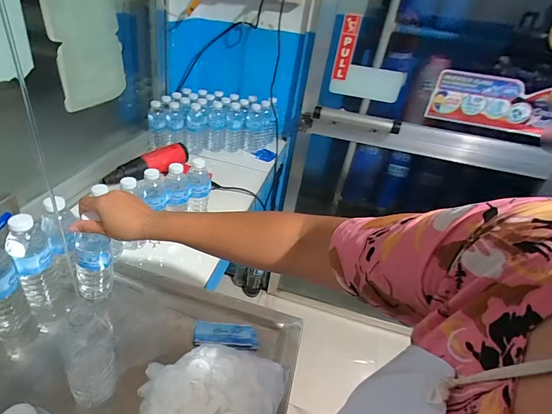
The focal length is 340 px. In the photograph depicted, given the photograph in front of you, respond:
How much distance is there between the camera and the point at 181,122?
109.5cm

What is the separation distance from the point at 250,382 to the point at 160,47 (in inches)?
43.06

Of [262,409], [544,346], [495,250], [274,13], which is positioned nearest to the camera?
[544,346]

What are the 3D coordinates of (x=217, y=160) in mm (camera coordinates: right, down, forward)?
(-201, -154, 1127)

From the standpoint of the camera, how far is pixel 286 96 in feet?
4.248

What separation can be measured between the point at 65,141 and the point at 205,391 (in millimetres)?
872

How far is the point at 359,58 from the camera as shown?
2.014 m

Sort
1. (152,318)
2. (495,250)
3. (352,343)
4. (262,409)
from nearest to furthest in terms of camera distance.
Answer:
(495,250), (262,409), (152,318), (352,343)

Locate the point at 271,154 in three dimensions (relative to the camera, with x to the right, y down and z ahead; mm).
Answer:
(-20, -191, 1255)

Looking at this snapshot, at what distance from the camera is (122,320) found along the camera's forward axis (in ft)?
1.924

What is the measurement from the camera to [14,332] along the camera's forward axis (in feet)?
1.657

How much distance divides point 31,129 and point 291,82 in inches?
34.11

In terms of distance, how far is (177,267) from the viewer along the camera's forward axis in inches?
28.17

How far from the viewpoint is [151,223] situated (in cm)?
46.2

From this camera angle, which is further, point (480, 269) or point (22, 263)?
point (22, 263)

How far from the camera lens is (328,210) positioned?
259.1 cm

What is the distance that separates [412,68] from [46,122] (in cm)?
178.9

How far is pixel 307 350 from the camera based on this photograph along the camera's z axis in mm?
1641

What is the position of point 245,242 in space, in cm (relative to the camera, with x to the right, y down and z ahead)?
(-4.2, 4.7, 44.8)

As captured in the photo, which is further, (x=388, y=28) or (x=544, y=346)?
(x=388, y=28)

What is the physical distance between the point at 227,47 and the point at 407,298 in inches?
44.88

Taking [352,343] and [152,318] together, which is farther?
[352,343]

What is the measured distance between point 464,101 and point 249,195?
76.3 centimetres
